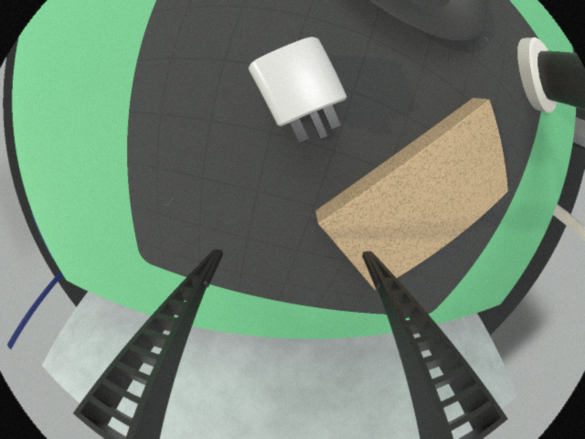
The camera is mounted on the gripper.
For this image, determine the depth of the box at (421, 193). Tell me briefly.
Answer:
Maybe 12.7 centimetres.
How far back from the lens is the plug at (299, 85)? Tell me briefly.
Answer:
Approximately 8.1 centimetres.
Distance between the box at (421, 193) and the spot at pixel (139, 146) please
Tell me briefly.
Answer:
Around 22.7 centimetres.
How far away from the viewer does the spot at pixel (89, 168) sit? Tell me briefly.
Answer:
Its depth is about 13.8 centimetres.
